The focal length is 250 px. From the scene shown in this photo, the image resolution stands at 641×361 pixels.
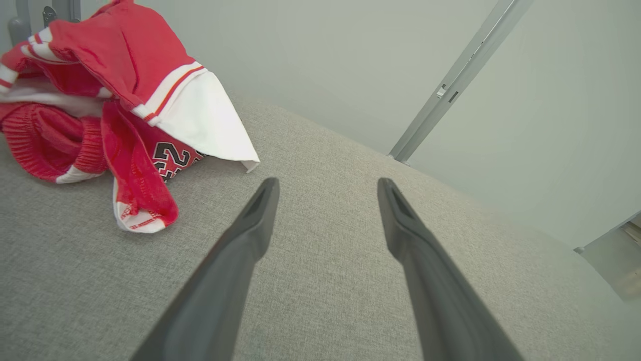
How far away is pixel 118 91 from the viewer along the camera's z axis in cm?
15.9

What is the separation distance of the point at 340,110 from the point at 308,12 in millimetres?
263

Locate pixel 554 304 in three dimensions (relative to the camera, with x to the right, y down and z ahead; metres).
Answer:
(0.337, 0.192, 0.331)

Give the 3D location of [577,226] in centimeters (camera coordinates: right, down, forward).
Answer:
(102.8, 22.1, 92.4)

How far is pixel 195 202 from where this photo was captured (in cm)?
21.3

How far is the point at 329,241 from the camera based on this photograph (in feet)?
0.796

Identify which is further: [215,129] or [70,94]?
[215,129]

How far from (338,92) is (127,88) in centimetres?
57.8

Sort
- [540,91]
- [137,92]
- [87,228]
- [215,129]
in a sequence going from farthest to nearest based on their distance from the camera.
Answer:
1. [540,91]
2. [215,129]
3. [137,92]
4. [87,228]

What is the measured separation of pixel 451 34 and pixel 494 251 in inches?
20.72

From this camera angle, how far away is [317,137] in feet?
1.330

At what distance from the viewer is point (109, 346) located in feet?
0.426

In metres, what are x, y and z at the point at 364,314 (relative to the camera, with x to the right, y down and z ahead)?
(0.037, 0.120, 0.203)

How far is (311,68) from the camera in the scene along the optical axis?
2.192 feet

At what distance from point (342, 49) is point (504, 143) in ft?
1.912

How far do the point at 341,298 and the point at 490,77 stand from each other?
72.9 cm

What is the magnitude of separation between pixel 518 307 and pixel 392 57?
1.930 feet

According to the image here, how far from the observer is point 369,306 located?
0.211 m

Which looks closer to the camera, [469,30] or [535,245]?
[535,245]

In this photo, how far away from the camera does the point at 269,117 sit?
1.278 feet

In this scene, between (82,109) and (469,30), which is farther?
(469,30)

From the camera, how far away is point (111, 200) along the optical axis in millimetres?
186

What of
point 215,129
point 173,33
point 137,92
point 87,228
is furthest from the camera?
point 173,33
